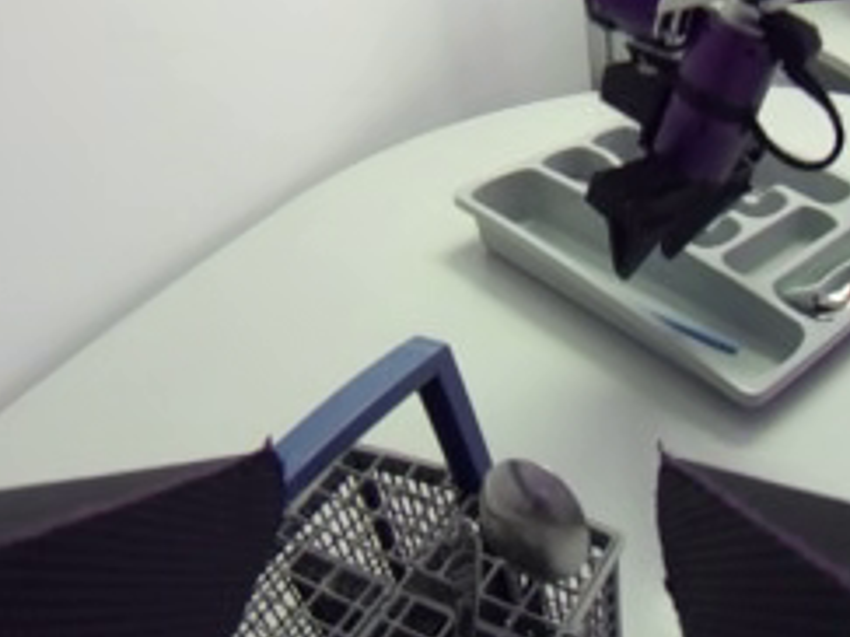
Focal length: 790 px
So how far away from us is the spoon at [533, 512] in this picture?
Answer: ~0.244 m
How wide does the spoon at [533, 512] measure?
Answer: ~0.041 m
